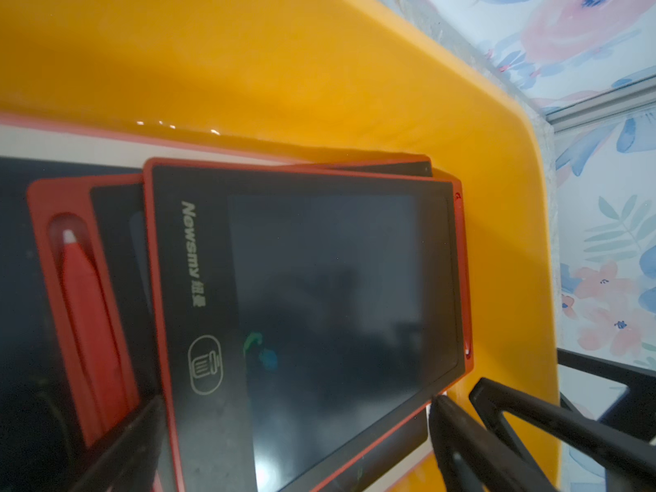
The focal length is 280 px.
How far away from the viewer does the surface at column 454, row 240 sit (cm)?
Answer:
21.2 centimeters
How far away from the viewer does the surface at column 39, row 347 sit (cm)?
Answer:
7.2 centimeters
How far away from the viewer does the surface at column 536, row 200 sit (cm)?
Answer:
19.4 centimeters
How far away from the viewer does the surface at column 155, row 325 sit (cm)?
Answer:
9.0 centimeters
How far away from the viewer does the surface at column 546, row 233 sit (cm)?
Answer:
19.5 centimeters
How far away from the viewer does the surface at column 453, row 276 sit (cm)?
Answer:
21.1 centimeters
